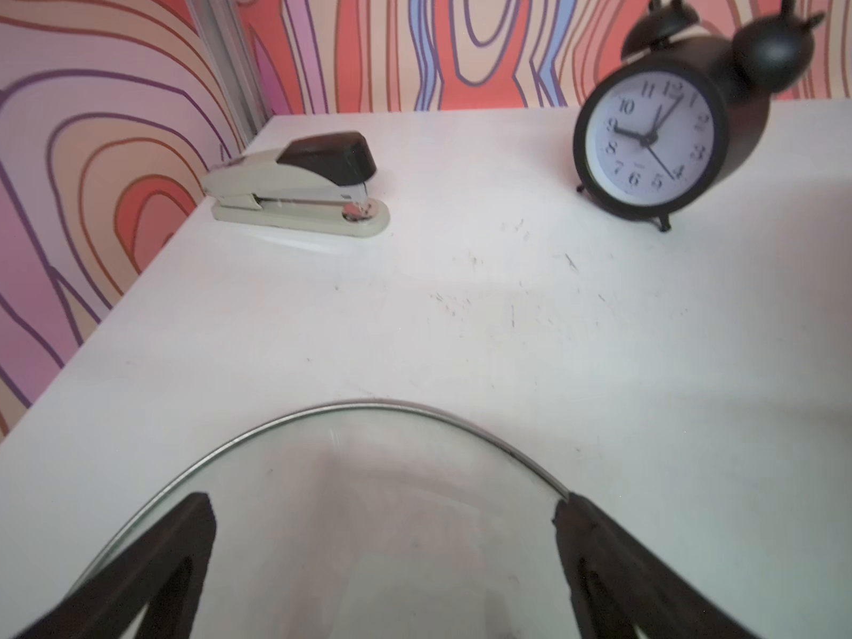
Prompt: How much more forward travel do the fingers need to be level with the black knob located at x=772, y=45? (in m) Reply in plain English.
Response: Around 0.144 m forward.

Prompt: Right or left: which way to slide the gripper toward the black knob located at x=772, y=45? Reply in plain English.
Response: Right, no doubt.

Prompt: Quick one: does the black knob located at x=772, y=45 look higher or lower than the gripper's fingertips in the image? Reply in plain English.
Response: In the image, the black knob located at x=772, y=45 appears higher than the gripper's fingertips.

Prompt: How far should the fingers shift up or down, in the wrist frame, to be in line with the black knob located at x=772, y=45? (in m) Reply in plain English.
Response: Nudge it 0.119 m up.

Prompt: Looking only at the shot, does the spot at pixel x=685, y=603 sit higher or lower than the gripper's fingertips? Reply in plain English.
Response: In the shot, the spot at pixel x=685, y=603 appears lower than the gripper's fingertips.

